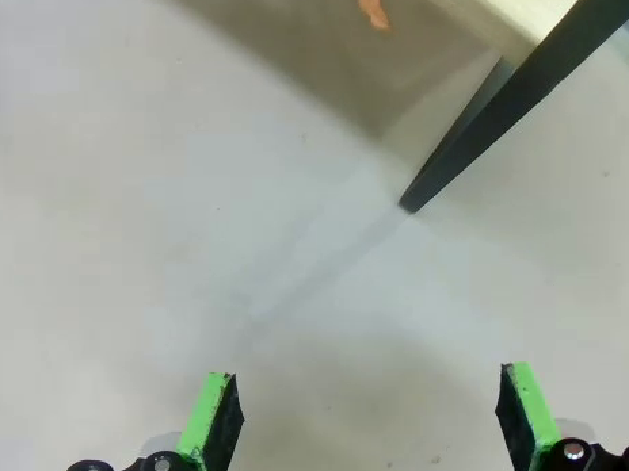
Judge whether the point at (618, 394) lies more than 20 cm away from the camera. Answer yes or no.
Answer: yes
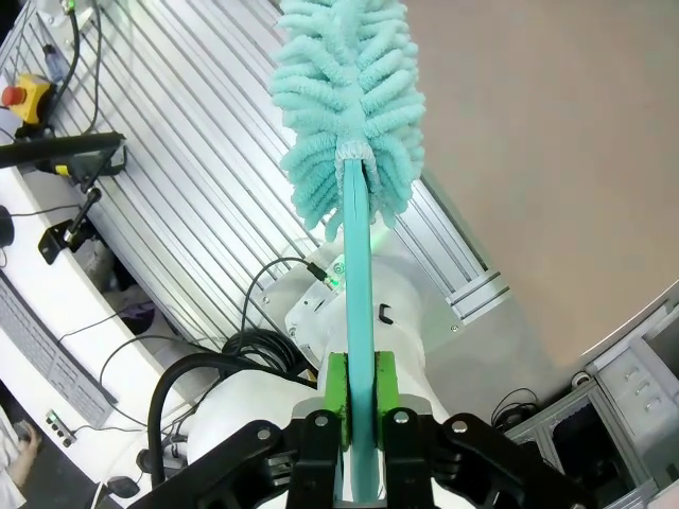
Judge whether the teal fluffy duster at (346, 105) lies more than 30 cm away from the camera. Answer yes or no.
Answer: no
